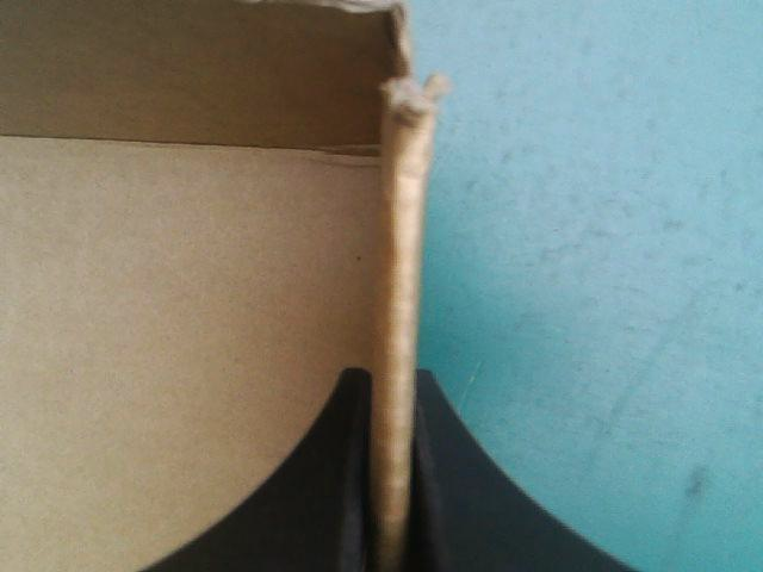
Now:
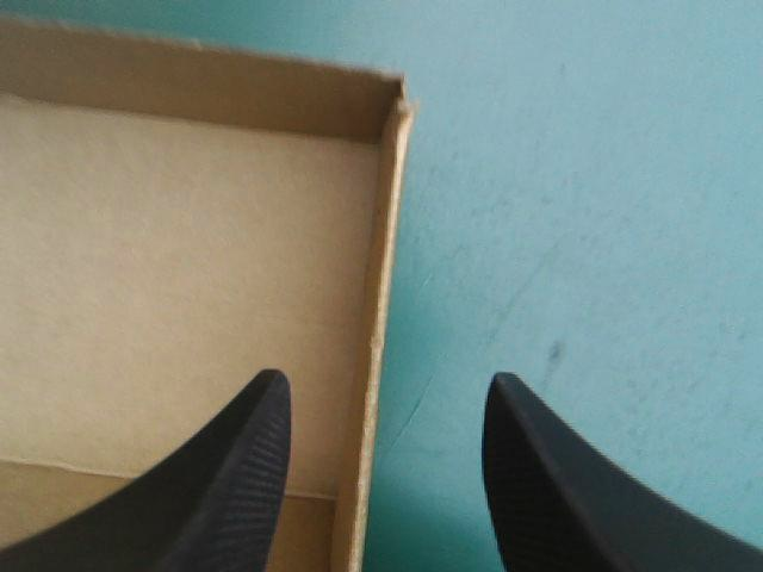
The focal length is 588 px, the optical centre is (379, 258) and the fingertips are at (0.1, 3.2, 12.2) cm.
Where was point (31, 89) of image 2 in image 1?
out of view
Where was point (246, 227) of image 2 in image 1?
[169, 307]
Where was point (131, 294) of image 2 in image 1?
[7, 432]
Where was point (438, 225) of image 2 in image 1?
[485, 281]
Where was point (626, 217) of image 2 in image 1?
out of view
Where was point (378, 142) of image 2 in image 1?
[374, 152]
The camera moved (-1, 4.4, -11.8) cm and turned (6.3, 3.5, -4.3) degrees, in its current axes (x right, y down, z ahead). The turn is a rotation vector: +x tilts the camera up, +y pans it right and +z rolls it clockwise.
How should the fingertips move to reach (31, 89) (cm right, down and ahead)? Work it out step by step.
Match in image 1: out of view, so can't triangulate
Estimated depth ≈ 27.0 cm
Right of the camera ≈ -15.8 cm
Down from the camera ≈ -7.6 cm
Offset = (right, down, depth) - fingertips = (-15.8, -7.6, 27.0) - (0.1, 3.2, 12.2) = (-15.9, -10.8, 14.8) cm
Would the fingertips close on that exact spot? no
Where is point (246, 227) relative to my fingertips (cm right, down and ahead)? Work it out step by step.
Match in image 1: (169, 307)
Lens distortion: small
Corrected for the turn = (169, 307) rotated by (-6.3, -3.5, 4.3) degrees = (119, 357)
Parallax in y = 357 - 227 = 130 px
Pixels from centre = 357 - 258 = 99 px
Depth = (focal length · move down - pixels from centre · move ahead) / parallax = (588 · 4.4 - 99 · (-11.8)) / 130 = (2587.2 - (-1168.2)) / 130 = 3755.4 / 130 = 28.9 cm
Right of the camera = (x - centre x) · depth / focal length = (246 - 379) · 28.9 / 588 = -6.5 cm
Down from the camera = (y - centre y) · depth / focal length = (227 - 258) · 28.9 / 588 = -1.5 cm
Offset = (right, down, depth) - fingertips = (-6.5, -1.5, 28.9) - (0.1, 3.2, 12.2) = (-6.6, -4.7, 16.7) cm
Would the fingertips close on that exact spot? no
